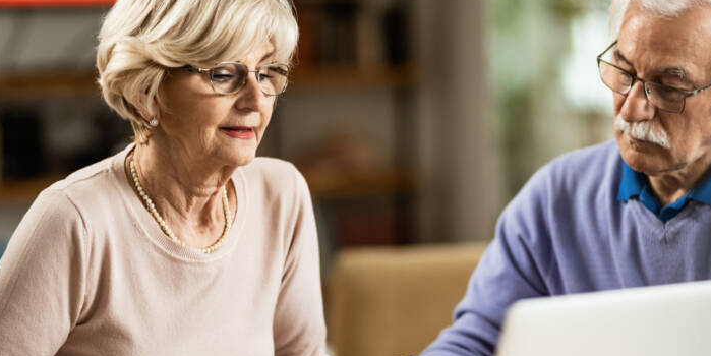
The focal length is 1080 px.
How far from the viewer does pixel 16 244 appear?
137cm

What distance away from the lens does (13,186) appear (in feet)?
15.3

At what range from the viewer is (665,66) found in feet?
4.82

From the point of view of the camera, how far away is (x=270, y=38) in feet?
4.84

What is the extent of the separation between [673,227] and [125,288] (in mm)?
777

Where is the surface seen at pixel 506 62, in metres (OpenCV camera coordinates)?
(0.64, -0.49, 4.58)

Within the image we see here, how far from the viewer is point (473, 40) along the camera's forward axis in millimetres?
4544

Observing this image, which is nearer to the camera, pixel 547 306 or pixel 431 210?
pixel 547 306

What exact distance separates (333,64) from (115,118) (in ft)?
3.22

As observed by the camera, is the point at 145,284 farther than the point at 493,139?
No

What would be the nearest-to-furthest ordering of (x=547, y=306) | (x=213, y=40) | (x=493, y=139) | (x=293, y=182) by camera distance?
(x=547, y=306)
(x=213, y=40)
(x=293, y=182)
(x=493, y=139)

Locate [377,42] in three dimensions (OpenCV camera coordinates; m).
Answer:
(0.10, -0.61, 4.85)

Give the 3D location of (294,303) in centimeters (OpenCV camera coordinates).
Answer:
(-9, 19, 161)

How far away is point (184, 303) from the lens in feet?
4.87

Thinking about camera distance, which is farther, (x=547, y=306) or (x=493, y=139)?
(x=493, y=139)

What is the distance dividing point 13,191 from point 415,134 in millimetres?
1789

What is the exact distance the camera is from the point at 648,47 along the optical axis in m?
1.48

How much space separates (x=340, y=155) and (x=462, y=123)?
571 millimetres

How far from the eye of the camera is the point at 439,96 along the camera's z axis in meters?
5.00

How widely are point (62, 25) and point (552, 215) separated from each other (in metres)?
3.75

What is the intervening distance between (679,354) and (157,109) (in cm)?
77

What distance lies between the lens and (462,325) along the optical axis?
1.69 meters

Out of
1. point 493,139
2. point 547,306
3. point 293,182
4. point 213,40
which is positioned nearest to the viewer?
point 547,306
